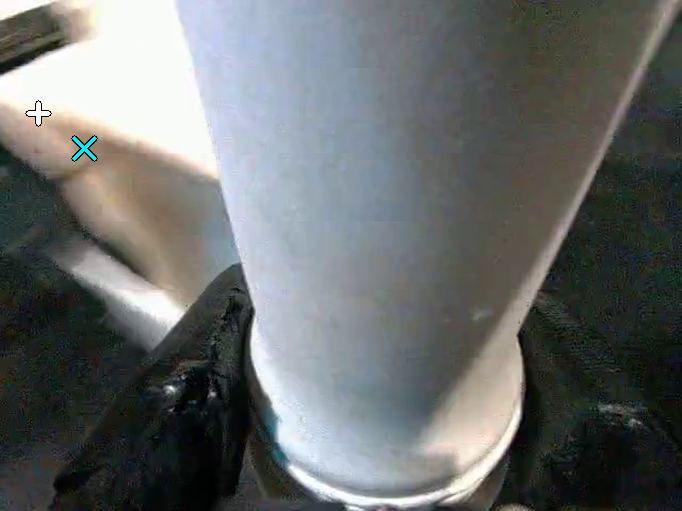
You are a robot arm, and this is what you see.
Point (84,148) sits 19 cm from the camera.
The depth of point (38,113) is 19 cm.
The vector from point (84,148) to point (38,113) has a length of 3 cm.
